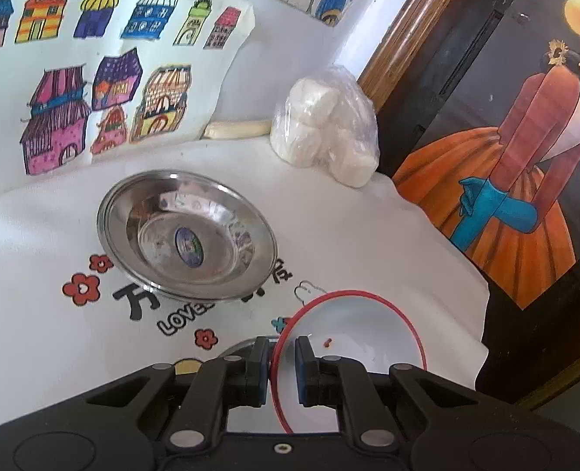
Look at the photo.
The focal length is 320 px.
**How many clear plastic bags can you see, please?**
There is one clear plastic bag.

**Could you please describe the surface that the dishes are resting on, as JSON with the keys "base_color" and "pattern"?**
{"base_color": "white", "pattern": "printed designs"}

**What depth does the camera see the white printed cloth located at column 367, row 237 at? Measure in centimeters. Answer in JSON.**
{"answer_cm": 46.2}

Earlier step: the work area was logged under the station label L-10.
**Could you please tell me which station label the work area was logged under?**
The work area was logged under station label L-10.

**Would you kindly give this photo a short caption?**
Gripper over a table with dishes

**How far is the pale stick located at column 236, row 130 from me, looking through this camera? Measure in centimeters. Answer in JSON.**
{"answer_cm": 46.9}

